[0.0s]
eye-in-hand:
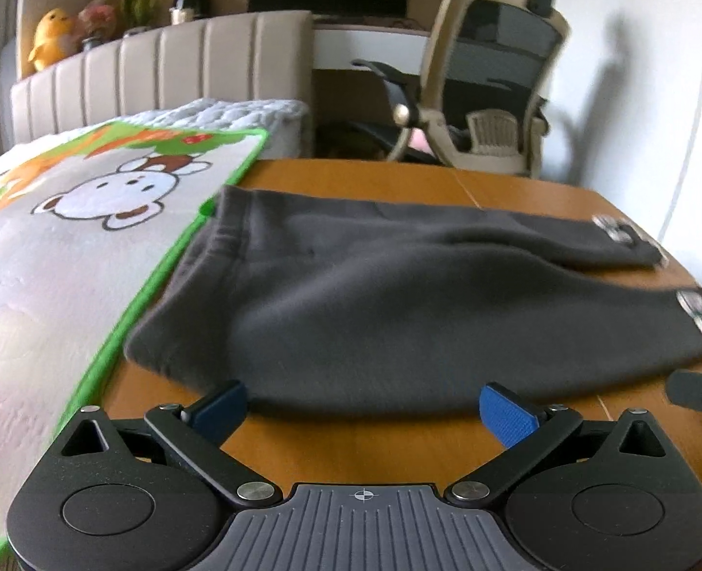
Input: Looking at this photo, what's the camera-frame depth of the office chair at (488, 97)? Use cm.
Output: 81 centimeters from the camera.
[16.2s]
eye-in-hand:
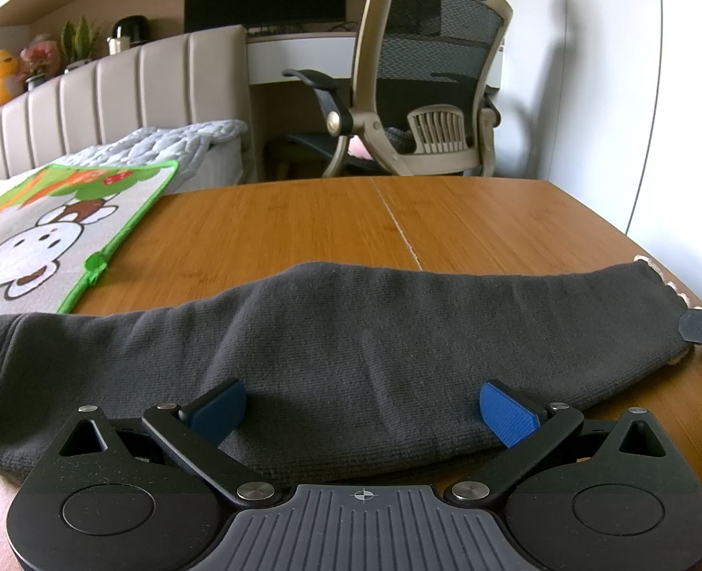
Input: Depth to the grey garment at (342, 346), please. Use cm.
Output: It's 17 centimeters away.
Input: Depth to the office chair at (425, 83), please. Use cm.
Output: Somewhere near 77 centimeters.
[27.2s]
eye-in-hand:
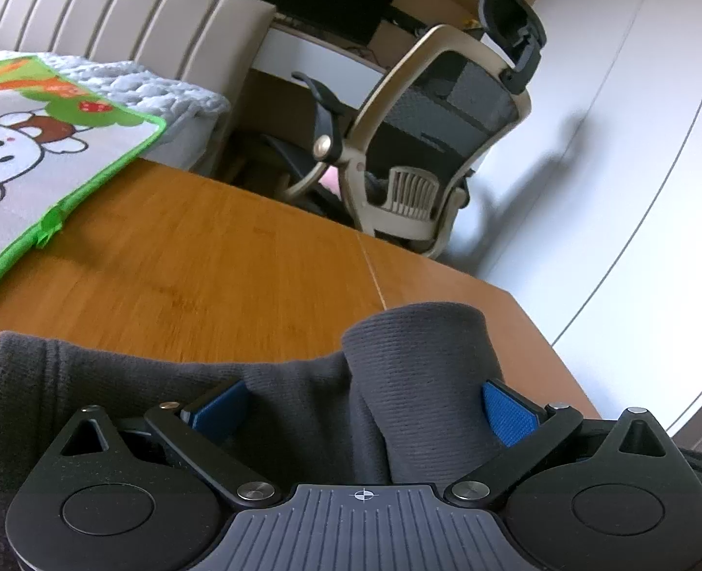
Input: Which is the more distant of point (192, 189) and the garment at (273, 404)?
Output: Point (192, 189) is further away.
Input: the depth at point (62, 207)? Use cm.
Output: That's 19 centimeters.
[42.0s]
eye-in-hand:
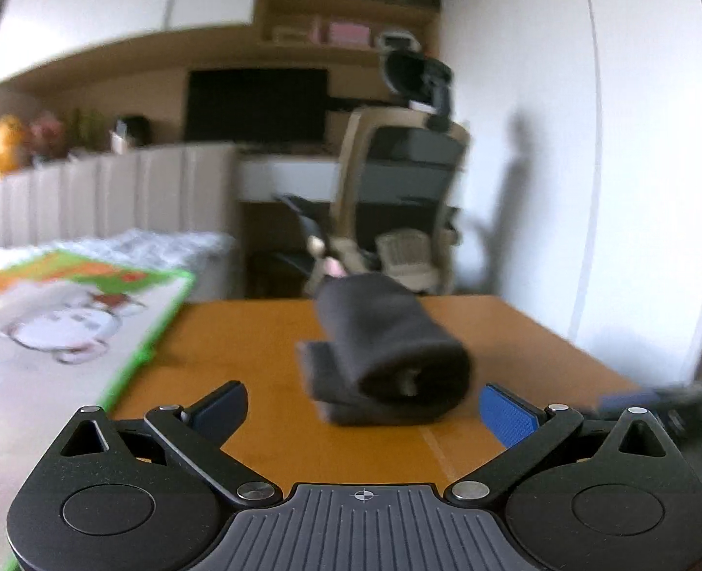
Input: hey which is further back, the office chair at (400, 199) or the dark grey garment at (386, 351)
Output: The office chair lies farther out.
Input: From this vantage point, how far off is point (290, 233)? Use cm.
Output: Around 167 centimeters.
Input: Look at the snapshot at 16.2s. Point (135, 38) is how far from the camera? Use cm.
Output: Around 116 centimeters.
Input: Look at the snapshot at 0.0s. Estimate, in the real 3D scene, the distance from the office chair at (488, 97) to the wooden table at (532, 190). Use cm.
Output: My estimate is 54 centimeters.
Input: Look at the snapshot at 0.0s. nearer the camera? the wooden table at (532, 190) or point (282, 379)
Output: Point (282, 379), by the look of it.
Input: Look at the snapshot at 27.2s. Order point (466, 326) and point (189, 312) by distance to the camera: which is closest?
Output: That's point (466, 326).
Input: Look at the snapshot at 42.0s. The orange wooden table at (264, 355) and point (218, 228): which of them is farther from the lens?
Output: I think point (218, 228).
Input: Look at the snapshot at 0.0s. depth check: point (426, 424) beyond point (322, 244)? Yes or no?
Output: no
